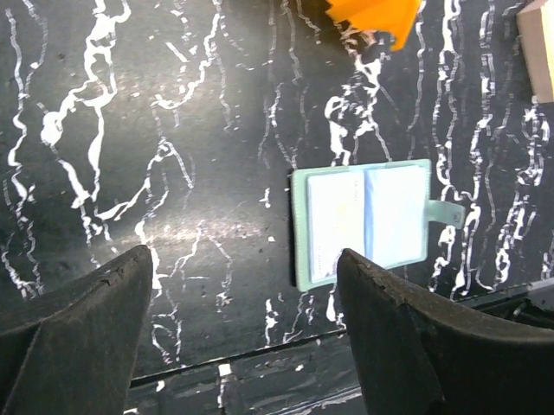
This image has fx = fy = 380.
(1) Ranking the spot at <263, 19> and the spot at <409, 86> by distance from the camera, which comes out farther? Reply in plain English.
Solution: That would be the spot at <409, 86>.
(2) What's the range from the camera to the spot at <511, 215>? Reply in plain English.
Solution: It's about 46.6 centimetres away.
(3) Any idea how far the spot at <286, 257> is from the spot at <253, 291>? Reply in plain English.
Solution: About 4.1 centimetres.
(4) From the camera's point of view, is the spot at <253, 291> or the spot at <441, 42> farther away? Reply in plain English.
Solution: It's the spot at <441, 42>.
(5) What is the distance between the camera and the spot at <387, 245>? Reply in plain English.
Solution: Somewhere near 36.6 centimetres.
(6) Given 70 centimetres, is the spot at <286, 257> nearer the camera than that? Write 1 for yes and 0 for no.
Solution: 1
